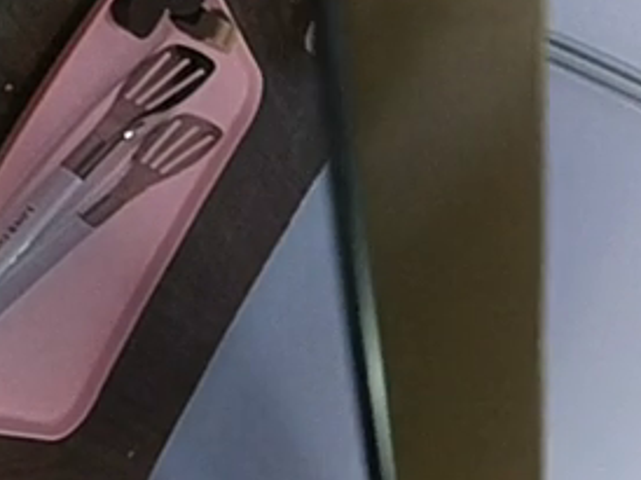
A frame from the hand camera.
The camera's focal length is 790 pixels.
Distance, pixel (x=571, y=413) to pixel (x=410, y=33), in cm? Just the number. 80.3
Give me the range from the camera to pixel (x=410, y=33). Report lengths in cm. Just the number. 4.0
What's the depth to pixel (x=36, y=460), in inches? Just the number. 21.6
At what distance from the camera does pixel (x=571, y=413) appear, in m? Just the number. 0.777
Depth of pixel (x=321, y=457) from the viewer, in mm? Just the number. 797
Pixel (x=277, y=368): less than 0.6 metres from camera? Nope.
